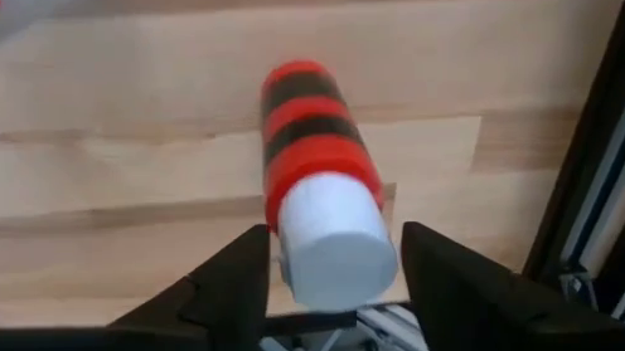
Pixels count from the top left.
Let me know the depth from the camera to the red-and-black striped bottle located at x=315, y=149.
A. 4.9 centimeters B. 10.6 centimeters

B. 10.6 centimeters

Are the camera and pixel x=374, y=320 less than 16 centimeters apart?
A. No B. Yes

A. No

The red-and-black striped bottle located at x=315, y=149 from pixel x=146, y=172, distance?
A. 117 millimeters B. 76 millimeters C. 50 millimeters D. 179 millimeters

A. 117 millimeters

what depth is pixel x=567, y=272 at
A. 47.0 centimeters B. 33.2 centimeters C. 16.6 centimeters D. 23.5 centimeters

D. 23.5 centimeters

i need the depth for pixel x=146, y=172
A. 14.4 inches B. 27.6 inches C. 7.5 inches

C. 7.5 inches

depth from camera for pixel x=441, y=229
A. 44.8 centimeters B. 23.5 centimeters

B. 23.5 centimeters

